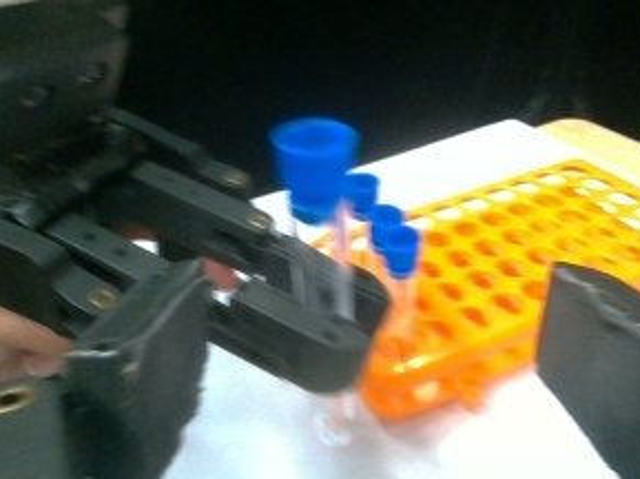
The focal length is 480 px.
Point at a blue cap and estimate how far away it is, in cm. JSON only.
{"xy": [313, 140], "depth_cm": 11.4}
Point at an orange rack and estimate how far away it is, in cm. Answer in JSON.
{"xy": [565, 213], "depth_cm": 32.1}
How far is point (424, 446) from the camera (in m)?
0.252
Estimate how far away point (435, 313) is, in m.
0.260
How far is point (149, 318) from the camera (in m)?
0.074
